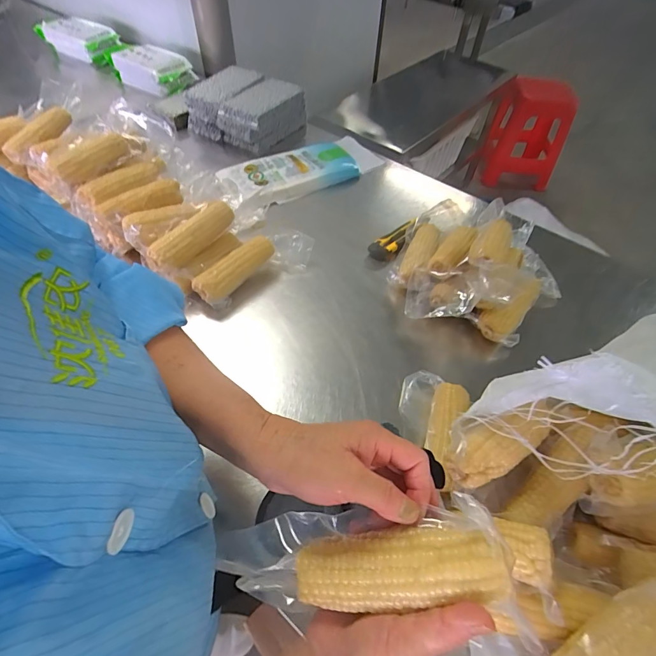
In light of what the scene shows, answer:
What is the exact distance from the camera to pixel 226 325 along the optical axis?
600mm

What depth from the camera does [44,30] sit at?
1.199 m

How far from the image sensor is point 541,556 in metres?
0.344

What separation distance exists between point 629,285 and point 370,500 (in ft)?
2.534

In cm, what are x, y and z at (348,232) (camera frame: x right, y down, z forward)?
(3.9, -18.6, 74.3)

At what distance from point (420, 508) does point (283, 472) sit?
0.319 feet

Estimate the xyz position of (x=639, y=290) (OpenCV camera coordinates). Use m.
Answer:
(0.605, -0.074, 0.740)

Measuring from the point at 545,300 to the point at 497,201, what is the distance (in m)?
0.204

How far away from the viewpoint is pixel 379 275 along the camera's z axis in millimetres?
667

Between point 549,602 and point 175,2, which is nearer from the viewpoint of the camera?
point 549,602

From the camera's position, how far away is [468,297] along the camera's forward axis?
22.64 inches

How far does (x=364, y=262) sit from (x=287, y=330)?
203mm

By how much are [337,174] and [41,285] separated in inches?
29.12

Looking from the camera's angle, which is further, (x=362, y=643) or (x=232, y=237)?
(x=232, y=237)

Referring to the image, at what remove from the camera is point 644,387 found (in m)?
0.261

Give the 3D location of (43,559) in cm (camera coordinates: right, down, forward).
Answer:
(-11.4, 9.2, 15.2)

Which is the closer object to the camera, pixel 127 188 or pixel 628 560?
pixel 628 560

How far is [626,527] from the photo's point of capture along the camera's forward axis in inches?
15.37

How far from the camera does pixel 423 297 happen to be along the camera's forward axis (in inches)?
24.03

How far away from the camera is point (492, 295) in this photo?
0.512 m

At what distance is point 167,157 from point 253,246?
1.350 feet

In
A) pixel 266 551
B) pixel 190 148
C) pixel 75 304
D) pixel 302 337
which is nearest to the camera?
pixel 75 304

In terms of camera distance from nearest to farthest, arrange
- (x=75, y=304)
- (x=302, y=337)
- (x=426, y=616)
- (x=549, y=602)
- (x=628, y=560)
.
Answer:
(x=75, y=304) < (x=426, y=616) < (x=549, y=602) < (x=628, y=560) < (x=302, y=337)
